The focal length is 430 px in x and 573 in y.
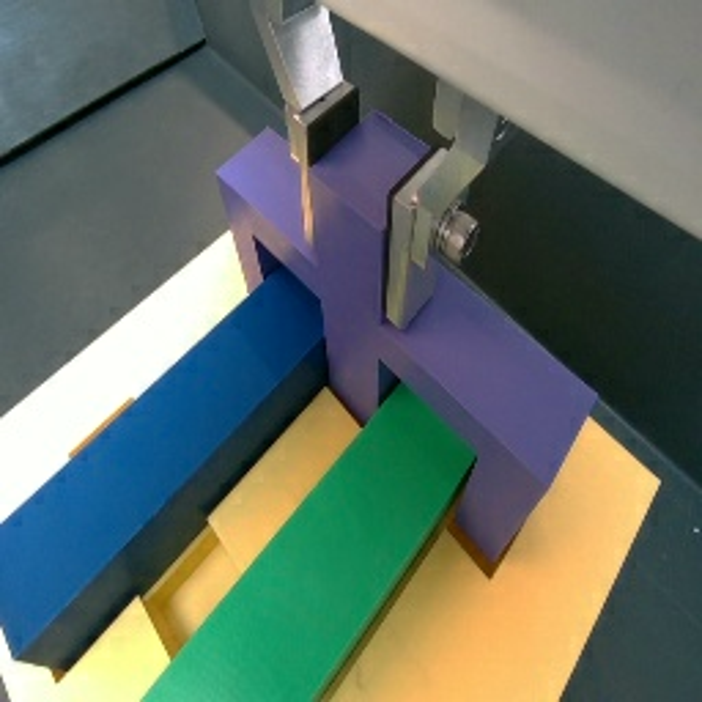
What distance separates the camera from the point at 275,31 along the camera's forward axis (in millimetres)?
116

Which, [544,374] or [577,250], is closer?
[544,374]

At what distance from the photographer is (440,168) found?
108 millimetres

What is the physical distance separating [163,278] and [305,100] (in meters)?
0.215

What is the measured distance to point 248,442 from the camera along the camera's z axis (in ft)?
0.594

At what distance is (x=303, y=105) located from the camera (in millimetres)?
125

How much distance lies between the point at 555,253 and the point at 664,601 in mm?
150

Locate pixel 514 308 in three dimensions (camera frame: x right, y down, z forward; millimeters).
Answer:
(116, -21, 289)

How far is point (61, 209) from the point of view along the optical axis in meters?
0.334

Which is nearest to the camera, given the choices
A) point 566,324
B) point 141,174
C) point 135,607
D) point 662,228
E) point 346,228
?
point 346,228

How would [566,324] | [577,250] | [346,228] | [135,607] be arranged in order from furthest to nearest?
1. [566,324]
2. [577,250]
3. [135,607]
4. [346,228]

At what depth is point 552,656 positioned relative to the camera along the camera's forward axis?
0.519 ft

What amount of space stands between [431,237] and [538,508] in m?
0.119

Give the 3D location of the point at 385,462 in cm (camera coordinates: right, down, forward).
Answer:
(1.6, 3.2, 16.2)

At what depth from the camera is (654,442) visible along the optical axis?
25.1 cm

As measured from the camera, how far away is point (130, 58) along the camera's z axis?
1.309 ft

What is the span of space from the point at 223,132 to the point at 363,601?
0.333 m

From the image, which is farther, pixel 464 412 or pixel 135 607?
pixel 135 607

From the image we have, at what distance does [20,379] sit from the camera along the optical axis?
0.270m

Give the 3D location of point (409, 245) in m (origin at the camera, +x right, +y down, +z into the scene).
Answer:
(0.018, -0.021, 0.117)

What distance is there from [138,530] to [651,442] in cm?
27.5

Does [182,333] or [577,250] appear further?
[577,250]

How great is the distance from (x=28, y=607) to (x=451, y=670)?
0.481ft
